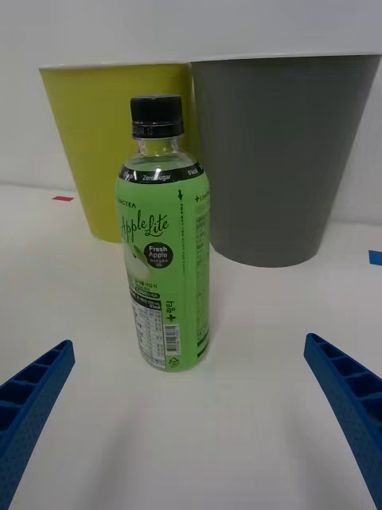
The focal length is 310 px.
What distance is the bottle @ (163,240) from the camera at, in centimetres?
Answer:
19.5
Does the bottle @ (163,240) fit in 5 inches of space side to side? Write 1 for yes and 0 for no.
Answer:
1
